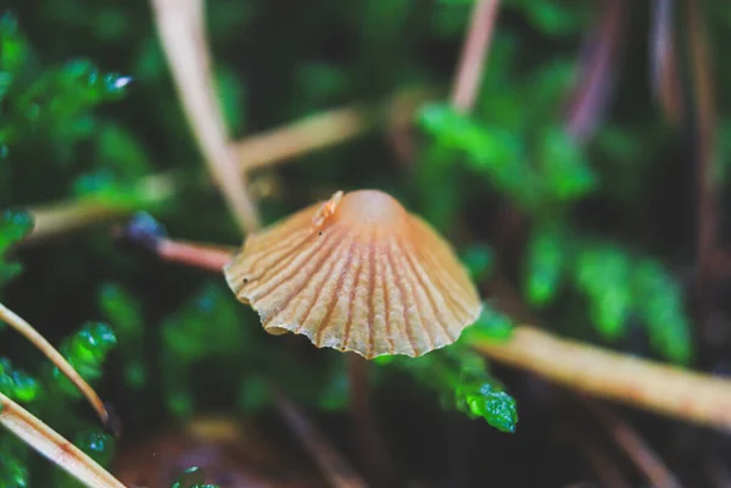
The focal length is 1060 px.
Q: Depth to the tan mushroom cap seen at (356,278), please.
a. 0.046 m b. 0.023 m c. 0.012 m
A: a.
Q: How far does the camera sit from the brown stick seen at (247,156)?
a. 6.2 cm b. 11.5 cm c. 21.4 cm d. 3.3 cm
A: a.
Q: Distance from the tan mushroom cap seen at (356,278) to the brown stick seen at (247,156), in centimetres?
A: 1.9 cm
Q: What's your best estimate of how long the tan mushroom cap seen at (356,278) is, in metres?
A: 0.011 m
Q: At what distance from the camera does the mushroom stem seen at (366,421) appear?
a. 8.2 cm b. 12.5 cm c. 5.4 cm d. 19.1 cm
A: c.
